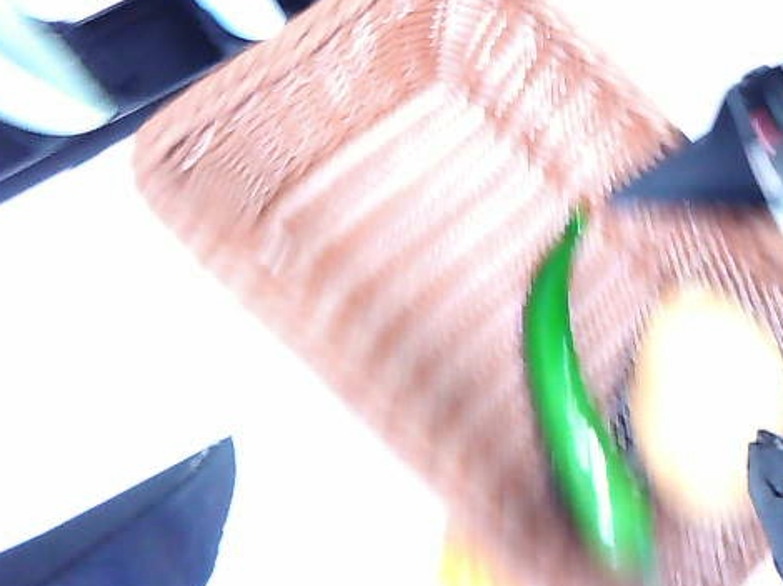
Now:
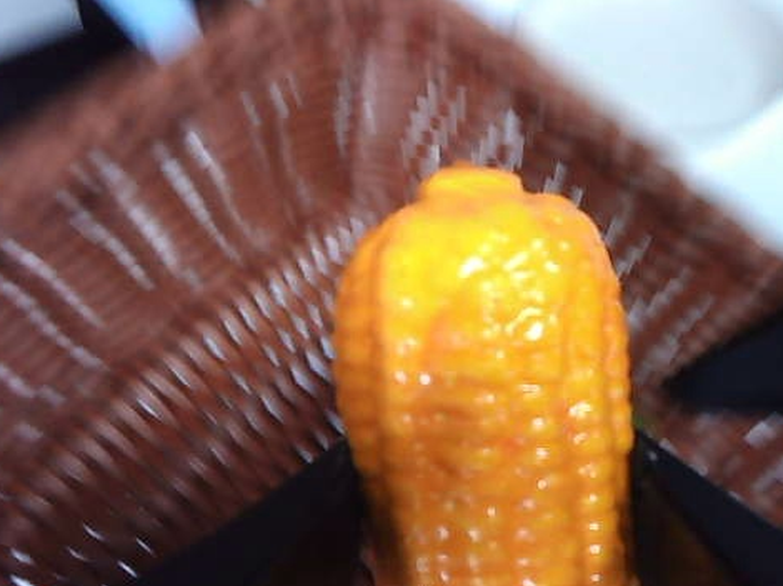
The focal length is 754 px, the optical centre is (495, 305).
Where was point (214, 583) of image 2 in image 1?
on the gripper
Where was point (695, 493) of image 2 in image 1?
on the gripper
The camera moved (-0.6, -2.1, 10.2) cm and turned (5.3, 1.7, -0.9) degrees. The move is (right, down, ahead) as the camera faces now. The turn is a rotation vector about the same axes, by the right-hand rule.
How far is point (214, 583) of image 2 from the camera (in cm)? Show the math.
In image 1: it moves with the camera, so can't triangulate
Estimated depth ≈ 8.3 cm
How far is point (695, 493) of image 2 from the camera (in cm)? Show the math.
In image 1: it moves with the camera, so can't triangulate
Estimated depth ≈ 10.5 cm
